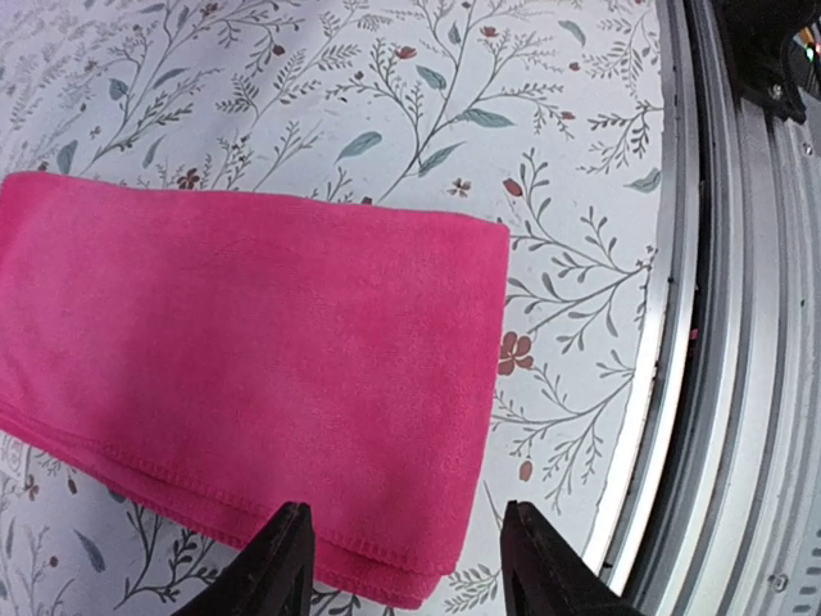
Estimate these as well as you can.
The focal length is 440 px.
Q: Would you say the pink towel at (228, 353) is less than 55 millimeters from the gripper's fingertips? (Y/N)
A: N
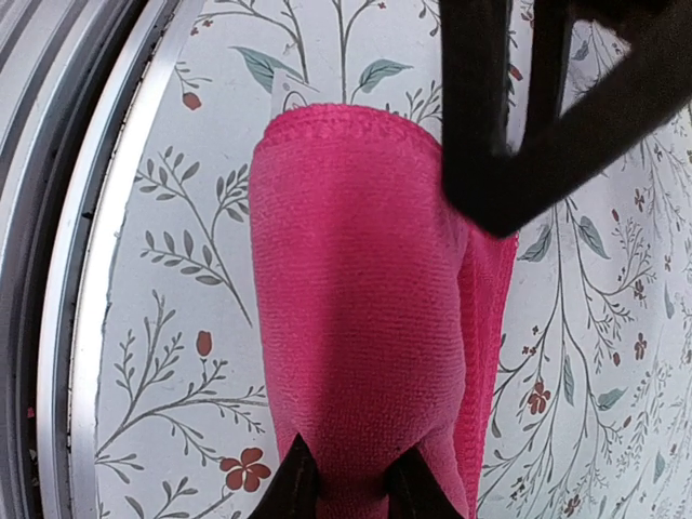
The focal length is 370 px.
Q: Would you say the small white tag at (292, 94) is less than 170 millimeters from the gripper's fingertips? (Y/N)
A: Y
